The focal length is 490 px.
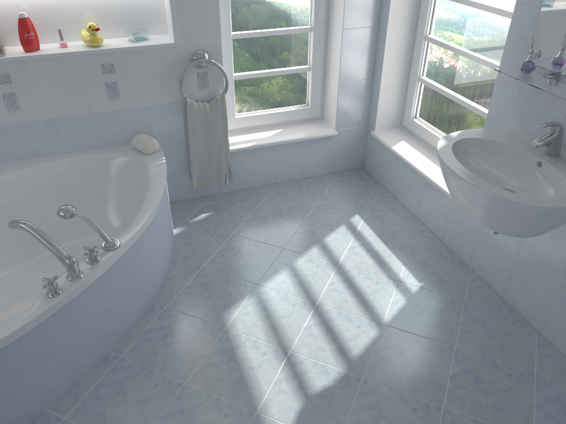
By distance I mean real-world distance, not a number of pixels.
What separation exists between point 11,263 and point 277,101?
1878mm

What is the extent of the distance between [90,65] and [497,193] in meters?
2.10

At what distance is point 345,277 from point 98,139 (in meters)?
1.61

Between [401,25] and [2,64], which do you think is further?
[401,25]

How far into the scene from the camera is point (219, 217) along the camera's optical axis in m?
3.06

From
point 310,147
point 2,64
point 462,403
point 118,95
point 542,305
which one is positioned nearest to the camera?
point 462,403

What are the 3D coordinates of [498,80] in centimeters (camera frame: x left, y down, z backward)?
(-98, -60, -223)

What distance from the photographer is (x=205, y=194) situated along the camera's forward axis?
326 centimetres

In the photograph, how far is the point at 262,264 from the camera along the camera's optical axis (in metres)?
2.68

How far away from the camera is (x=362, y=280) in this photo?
258 centimetres

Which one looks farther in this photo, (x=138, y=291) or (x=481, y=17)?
(x=481, y=17)

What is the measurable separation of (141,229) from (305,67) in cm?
167

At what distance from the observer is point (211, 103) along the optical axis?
2880mm

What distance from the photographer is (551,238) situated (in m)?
2.12

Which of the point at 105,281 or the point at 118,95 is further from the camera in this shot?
the point at 118,95

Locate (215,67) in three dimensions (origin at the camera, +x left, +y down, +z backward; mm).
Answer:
(388, -839, -2833)

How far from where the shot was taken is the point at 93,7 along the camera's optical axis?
262 centimetres

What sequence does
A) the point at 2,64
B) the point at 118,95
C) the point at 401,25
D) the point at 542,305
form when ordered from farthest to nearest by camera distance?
the point at 401,25 > the point at 118,95 > the point at 2,64 > the point at 542,305

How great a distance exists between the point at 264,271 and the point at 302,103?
1.34m

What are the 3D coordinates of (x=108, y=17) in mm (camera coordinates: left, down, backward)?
(954, -1060, -2674)

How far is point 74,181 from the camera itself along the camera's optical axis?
109 inches

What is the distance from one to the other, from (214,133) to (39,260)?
1.21 m

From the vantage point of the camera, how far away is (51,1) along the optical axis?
2.54 meters
